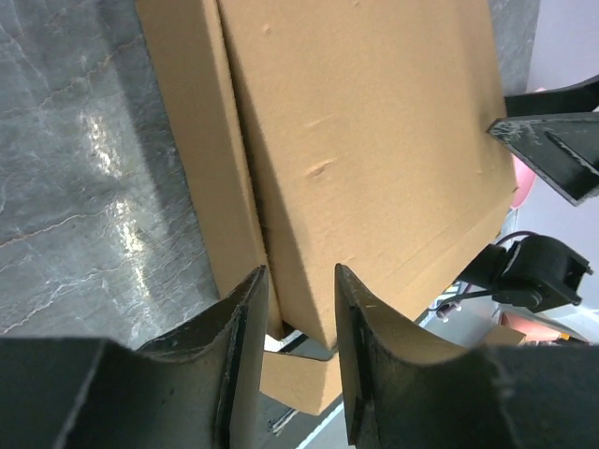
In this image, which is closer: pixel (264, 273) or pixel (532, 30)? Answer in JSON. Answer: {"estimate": "pixel (264, 273)"}
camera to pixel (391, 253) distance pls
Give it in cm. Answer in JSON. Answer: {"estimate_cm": 21}
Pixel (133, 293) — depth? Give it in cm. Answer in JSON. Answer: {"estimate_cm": 20}
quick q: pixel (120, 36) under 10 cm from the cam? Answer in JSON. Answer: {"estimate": false}
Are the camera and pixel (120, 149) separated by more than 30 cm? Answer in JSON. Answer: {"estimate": false}
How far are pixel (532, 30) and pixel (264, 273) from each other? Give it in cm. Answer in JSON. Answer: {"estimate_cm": 65}
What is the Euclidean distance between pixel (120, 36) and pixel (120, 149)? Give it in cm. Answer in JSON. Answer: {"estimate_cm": 5}
